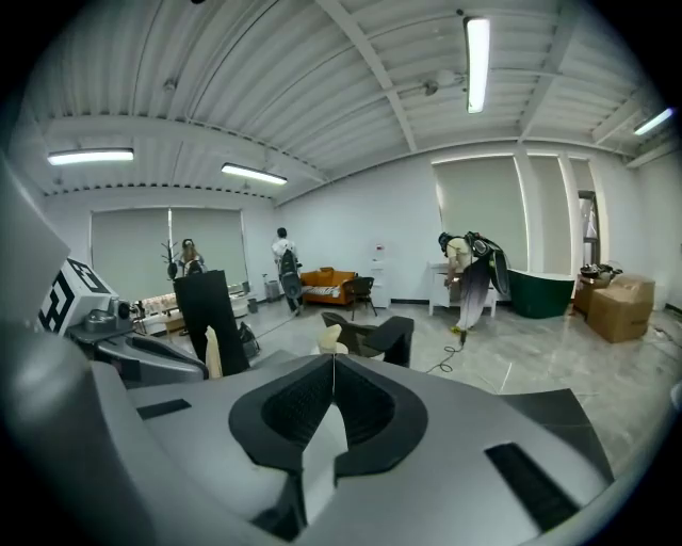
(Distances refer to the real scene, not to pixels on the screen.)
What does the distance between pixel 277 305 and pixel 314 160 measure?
3254mm

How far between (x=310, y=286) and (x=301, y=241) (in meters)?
1.29

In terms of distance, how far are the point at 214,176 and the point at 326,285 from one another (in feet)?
10.73

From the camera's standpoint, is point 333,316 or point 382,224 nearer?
point 333,316

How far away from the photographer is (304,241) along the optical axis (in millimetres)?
4013

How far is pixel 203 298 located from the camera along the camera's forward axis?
3.388 ft

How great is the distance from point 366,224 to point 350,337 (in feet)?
8.53

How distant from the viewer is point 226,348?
1.15 metres

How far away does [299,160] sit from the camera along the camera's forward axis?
2.60m

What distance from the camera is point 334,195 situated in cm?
339.3

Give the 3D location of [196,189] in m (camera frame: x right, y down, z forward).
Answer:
(-3.135, -1.909, 2.641)

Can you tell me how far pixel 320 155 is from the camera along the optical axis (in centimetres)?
252.3

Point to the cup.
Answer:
[333,340]

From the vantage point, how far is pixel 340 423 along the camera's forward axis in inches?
10.12

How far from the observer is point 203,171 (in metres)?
2.14

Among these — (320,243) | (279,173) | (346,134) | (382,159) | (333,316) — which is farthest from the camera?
(320,243)

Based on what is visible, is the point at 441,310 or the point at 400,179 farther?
the point at 400,179

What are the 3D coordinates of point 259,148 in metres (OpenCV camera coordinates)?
(-1.198, -1.926, 1.944)
